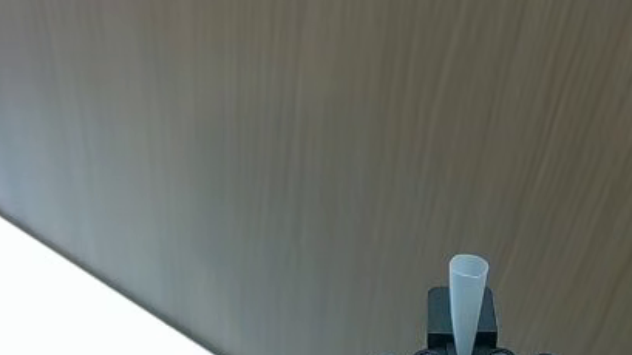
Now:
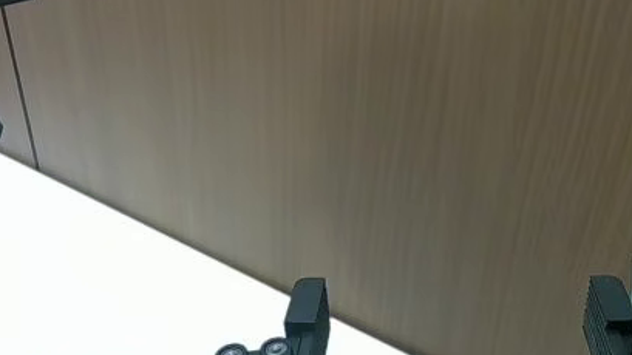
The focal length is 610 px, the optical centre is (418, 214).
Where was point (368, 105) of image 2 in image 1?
[237, 168]
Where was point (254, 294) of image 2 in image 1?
[144, 327]
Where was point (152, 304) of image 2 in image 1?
[39, 335]
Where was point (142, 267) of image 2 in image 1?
[38, 294]
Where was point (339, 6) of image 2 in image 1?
[206, 72]
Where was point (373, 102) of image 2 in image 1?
[240, 166]
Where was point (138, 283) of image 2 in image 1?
[30, 311]
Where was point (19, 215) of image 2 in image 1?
out of view
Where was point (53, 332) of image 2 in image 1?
out of view
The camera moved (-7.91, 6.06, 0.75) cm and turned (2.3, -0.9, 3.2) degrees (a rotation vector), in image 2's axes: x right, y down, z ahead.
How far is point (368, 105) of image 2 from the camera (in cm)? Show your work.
In image 1: (237, 168)
Lens distortion: small
Without the rotation = (237, 168) rotated by (-2.3, 0.9, -3.2) degrees = (246, 203)
Shift in x = 246 - 368 = -122 px
Pixels from centre = 246 - 418 = -172 px
Depth = (focal length · move right - pixels from centre · move ahead) / shift = (610 · (-7.91) - (-172) · 0.75) / (-122) = (-4825.1 - (-129)) / (-122) = -4696.1 / (-122) = 38.5 cm
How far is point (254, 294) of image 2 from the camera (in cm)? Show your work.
In image 1: (144, 327)
Lens distortion: small
Without the rotation = (144, 327) rotated by (-2.3, 0.9, -3.2) degrees = (161, 367)
Shift in x = 161 - 254 = -93 px
Pixels from centre = 161 - 418 = -257 px
Depth = (focal length · move right - pixels from centre · move ahead) / shift = (610 · (-7.91) - (-257) · 0.75) / (-93) = (-4825.1 - (-192.75)) / (-93) = -4632.35 / (-93) = 49.8 cm
